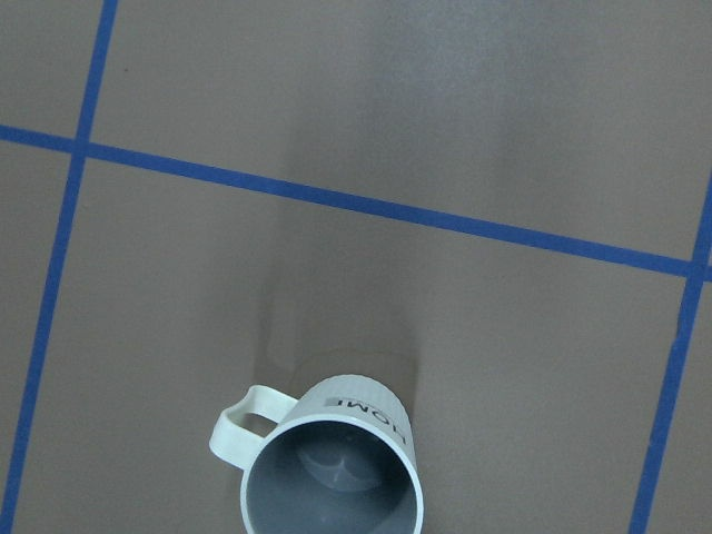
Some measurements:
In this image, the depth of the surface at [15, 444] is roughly 0.350 m.
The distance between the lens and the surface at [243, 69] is 0.333 m.
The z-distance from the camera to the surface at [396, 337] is 0.327 m.
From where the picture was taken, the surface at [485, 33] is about 0.320 m away.
